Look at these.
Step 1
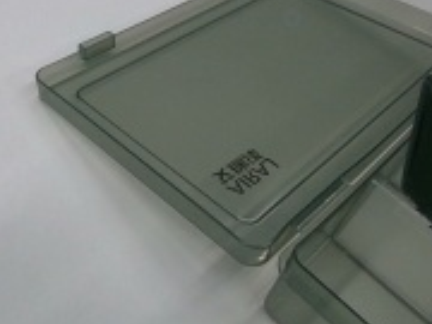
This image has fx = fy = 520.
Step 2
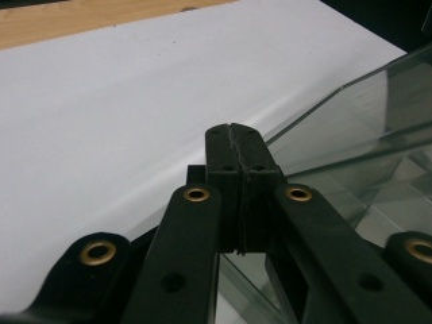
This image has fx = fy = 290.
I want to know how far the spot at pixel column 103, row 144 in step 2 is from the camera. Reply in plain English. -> The spot at pixel column 103, row 144 in step 2 is at a depth of 21.8 centimetres.
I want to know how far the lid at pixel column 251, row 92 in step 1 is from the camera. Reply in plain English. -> Along the camera's viewing axis, the lid at pixel column 251, row 92 in step 1 is 27.3 centimetres out.
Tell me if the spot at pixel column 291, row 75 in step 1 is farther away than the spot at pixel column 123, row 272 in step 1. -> Yes.
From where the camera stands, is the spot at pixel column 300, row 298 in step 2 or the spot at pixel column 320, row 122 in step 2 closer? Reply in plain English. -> Of the spot at pixel column 300, row 298 in step 2 and the spot at pixel column 320, row 122 in step 2, the lower depth value goes to the spot at pixel column 300, row 298 in step 2.
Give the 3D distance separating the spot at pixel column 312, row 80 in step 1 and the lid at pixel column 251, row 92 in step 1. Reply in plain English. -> distance from the spot at pixel column 312, row 80 in step 1 to the lid at pixel column 251, row 92 in step 1 is roughly 4.0 centimetres
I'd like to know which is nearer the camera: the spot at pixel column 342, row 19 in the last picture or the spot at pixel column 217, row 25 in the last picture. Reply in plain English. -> The spot at pixel column 342, row 19 in the last picture and the spot at pixel column 217, row 25 in the last picture differ in depth, and the closer of them is the spot at pixel column 217, row 25 in the last picture.
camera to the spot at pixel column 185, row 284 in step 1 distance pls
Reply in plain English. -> Relative to the camera, the spot at pixel column 185, row 284 in step 1 sits at a depth of 20.1 centimetres.
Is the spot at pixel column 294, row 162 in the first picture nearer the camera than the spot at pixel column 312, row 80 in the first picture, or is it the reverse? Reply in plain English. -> Of the spot at pixel column 312, row 80 in the first picture and the spot at pixel column 294, row 162 in the first picture, the one nearer the lens is the spot at pixel column 294, row 162 in the first picture.
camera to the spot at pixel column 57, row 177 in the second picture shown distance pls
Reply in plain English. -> The camera is separated from the spot at pixel column 57, row 177 in the second picture shown by 19.2 centimetres.
